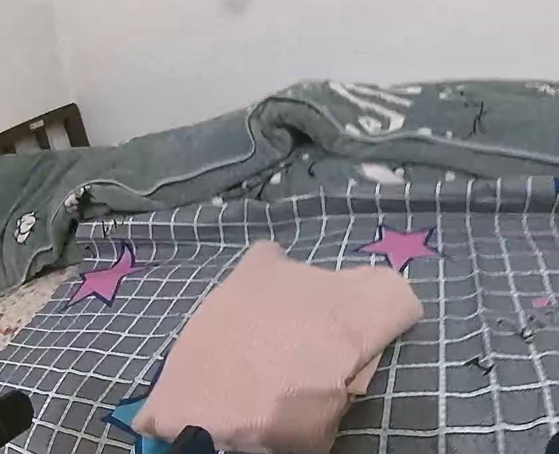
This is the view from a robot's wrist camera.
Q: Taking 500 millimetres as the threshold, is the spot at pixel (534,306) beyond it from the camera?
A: no
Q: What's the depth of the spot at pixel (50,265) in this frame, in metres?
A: 0.779 metres
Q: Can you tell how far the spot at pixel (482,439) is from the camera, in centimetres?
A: 22.3 centimetres
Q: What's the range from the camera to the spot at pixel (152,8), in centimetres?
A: 103.1 centimetres
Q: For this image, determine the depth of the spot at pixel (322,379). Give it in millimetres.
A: 262 millimetres
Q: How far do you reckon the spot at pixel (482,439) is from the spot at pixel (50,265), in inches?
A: 33.2 inches
